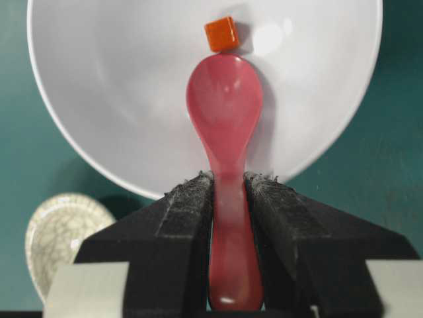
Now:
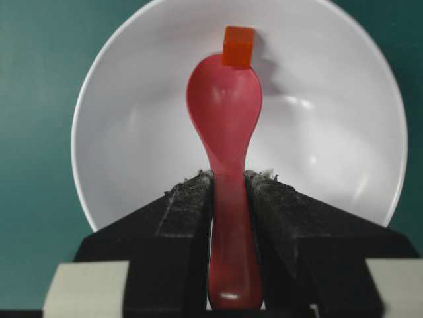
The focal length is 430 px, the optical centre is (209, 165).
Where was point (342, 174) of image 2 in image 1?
[319, 54]
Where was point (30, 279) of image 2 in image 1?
[18, 201]
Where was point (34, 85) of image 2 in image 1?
out of view
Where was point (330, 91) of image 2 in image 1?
out of view
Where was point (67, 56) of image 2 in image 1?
out of view
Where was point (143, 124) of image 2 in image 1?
[109, 23]
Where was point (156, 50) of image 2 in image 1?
out of view
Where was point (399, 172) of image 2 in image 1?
[374, 34]
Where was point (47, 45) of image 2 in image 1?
out of view
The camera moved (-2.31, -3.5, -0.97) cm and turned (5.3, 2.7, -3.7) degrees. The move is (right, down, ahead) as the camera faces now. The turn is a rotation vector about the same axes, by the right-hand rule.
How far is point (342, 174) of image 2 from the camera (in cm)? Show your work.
Match in image 1: (319, 54)
Lens distortion: small
Without the rotation = (319, 54) rotated by (-5.3, -2.7, 3.7) degrees = (301, 103)
Disparity in y = 103 - 174 = -71 px
Pixels from centre = 103 - 165 = -62 px
Depth = (focal length × move down - pixels from centre × move ahead) / disparity = (430 × (-3.5) - (-62) × (-0.97)) / (-71) = (-1505 - 60.14) / (-71) = -1565.14 / (-71) = 22.0 cm
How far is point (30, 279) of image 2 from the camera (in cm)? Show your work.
Match in image 1: (18, 201)
Lens distortion: small
Without the rotation = (18, 201) rotated by (-5.3, -2.7, 3.7) degrees = (-12, 229)
Disparity in y = 229 - 279 = -50 px
Pixels from centre = 229 - 165 = 64 px
Depth = (focal length × move down - pixels from centre × move ahead) / disparity = (430 × (-3.5) - 64 × (-0.97)) / (-50) = (-1505 - (-62.08)) / (-50) = -1442.92 / (-50) = 28.9 cm
